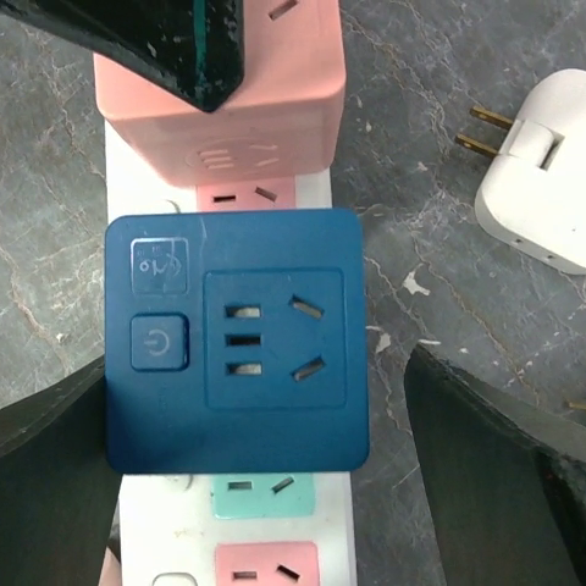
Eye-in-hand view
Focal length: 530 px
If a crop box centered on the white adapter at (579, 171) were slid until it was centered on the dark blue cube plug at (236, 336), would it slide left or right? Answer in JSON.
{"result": "left"}
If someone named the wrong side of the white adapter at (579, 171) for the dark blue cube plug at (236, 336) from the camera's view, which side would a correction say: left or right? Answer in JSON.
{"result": "left"}
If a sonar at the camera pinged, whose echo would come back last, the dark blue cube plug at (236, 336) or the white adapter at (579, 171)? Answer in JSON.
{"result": "the white adapter"}
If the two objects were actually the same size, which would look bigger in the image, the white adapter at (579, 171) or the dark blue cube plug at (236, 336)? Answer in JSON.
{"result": "the dark blue cube plug"}
